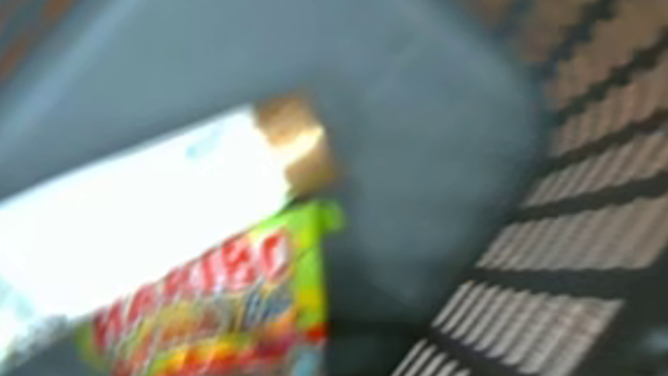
please estimate depth for pixel (391, 145)
Answer in centimeters. No need to be exact.
41 cm.
Tell me the distance between the camera and pixel (230, 199). Answer in centimeters. No need to be exact.
36 cm.
what is distance of pixel (337, 321) to the camera
Answer in centimeters. No need to be exact.
40 cm.
